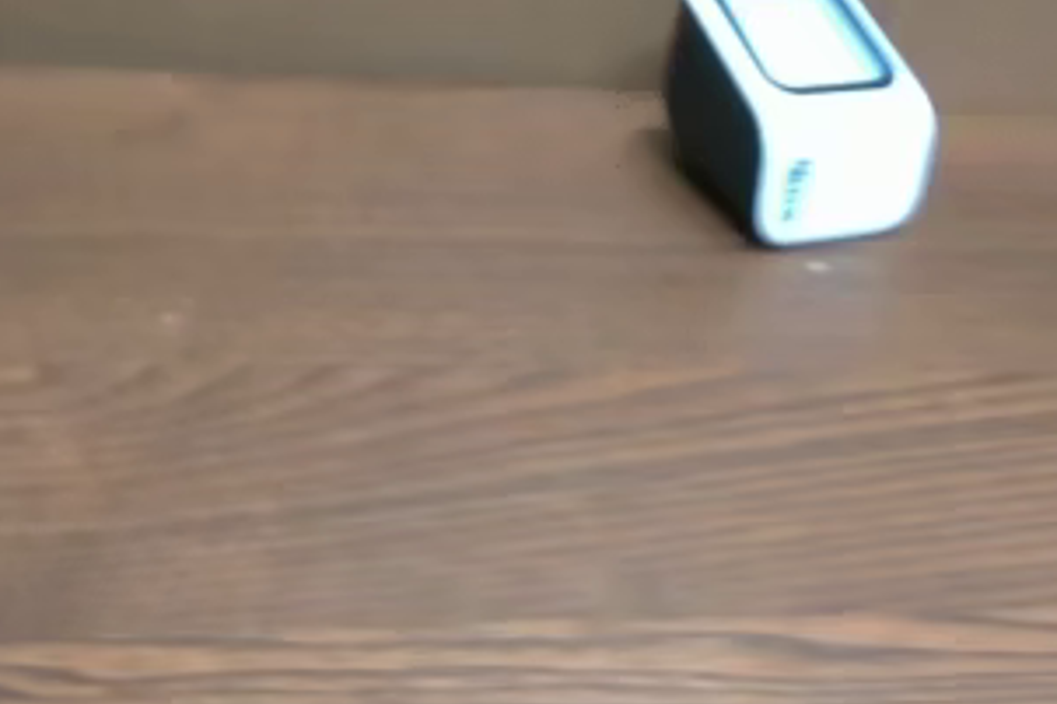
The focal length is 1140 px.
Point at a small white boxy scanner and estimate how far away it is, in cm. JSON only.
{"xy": [799, 106], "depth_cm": 47.9}
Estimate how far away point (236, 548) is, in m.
0.334
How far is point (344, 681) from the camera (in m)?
0.300
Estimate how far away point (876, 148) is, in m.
0.493
